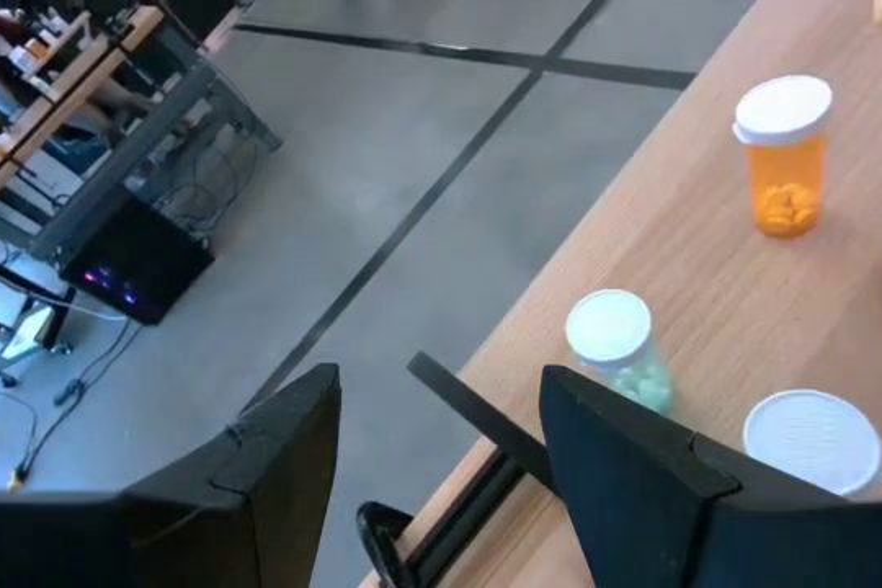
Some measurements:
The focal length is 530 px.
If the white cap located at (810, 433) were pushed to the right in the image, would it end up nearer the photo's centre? no
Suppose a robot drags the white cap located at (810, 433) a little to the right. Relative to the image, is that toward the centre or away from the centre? away from the centre
